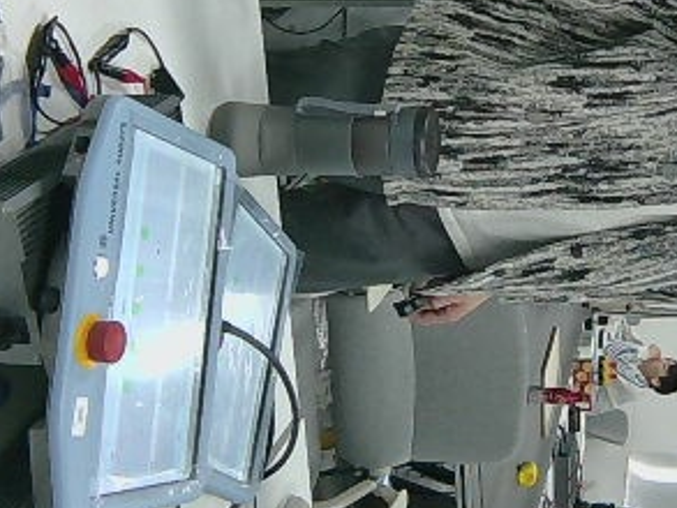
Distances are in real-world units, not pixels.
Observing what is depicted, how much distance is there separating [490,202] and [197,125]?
1.062 ft

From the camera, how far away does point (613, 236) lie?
1.17 metres

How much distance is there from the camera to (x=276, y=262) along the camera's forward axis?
1096 mm

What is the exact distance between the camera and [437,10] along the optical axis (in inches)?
46.36

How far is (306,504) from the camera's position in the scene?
132.8cm

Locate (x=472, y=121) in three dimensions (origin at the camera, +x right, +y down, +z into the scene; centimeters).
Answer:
(14.5, -14.4, 114.4)

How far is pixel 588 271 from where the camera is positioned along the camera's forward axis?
1192mm

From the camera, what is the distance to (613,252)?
1.17m

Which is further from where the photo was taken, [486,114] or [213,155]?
[486,114]

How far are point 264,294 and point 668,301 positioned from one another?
1.556ft

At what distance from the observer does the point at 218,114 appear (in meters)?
1.09

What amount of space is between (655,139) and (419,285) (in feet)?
1.19

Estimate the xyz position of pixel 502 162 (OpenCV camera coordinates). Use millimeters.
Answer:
(176, -98, 1139)

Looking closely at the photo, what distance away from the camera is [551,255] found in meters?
1.20

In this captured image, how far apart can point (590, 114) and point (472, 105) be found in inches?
5.05

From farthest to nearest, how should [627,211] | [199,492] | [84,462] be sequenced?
[627,211], [199,492], [84,462]

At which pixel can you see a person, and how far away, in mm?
(664, 139), 1087 mm

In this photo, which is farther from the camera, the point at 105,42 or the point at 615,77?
the point at 615,77
